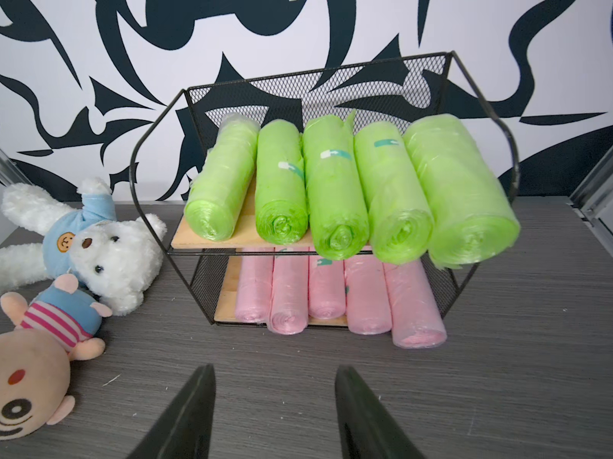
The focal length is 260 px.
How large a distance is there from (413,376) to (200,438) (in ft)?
0.993

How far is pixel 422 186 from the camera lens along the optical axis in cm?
21.6

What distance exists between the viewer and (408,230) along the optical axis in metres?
0.190

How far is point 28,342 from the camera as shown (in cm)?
26.9

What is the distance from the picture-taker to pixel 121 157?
1.698 ft

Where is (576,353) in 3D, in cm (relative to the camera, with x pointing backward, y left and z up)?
(-32.1, -29.9, -12.9)

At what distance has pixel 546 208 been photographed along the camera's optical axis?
0.466 m

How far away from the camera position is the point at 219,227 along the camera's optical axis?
0.221 m

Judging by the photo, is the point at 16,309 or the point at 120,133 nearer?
the point at 16,309

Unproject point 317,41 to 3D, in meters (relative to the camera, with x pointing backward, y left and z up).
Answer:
(-0.373, -0.014, 0.251)

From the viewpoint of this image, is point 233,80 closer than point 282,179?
No

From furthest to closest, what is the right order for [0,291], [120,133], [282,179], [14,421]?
1. [120,133]
2. [0,291]
3. [14,421]
4. [282,179]

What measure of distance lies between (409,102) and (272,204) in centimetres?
33.6

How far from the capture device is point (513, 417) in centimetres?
28.4

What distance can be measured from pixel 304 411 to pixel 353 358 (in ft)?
0.264

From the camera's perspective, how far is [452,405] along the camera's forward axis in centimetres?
29.1

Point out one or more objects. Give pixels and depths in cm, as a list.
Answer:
- green rolls (339, 190): 19.7 cm

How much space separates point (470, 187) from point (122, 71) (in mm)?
521
